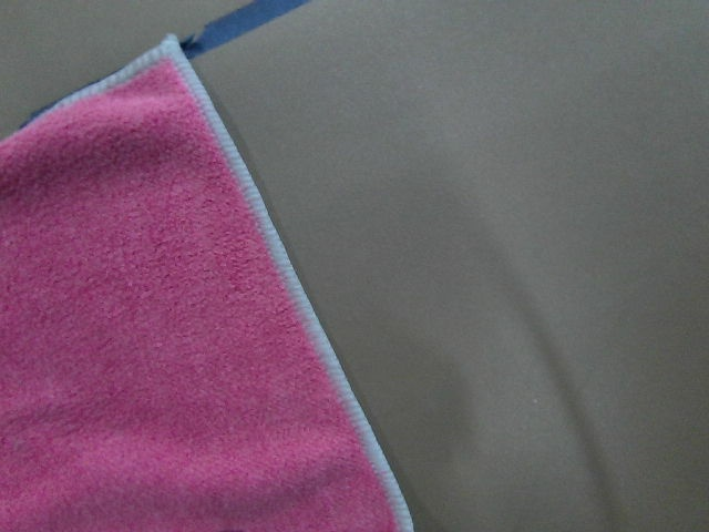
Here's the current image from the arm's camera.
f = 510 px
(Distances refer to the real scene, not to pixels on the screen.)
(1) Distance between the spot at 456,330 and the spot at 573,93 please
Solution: 10.3 cm
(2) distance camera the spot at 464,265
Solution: 20.2 cm
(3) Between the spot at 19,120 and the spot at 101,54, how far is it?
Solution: 4.4 cm
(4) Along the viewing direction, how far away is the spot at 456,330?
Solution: 20.2 cm
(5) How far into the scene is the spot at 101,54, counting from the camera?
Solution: 20.9 cm
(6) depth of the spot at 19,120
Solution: 21.2 cm
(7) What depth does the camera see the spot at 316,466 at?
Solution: 20.0 cm
